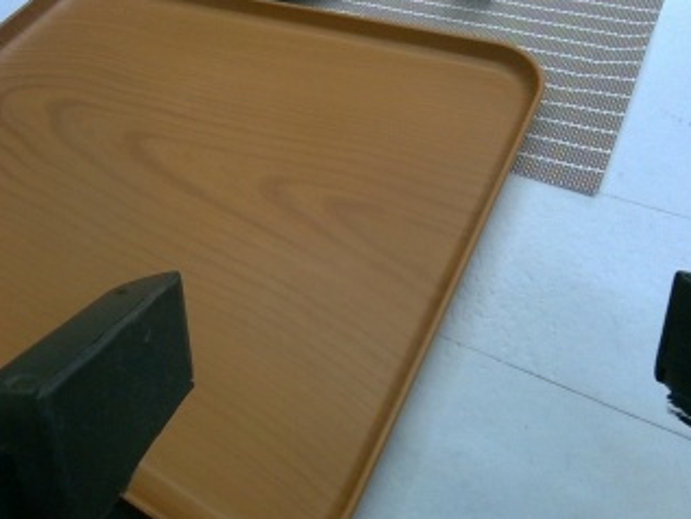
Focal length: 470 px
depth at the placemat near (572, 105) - 23.4 centimetres
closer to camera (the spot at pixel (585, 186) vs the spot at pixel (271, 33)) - The spot at pixel (585, 186)
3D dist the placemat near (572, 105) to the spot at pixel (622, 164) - 4.3 centimetres
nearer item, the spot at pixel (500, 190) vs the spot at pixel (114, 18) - The spot at pixel (500, 190)
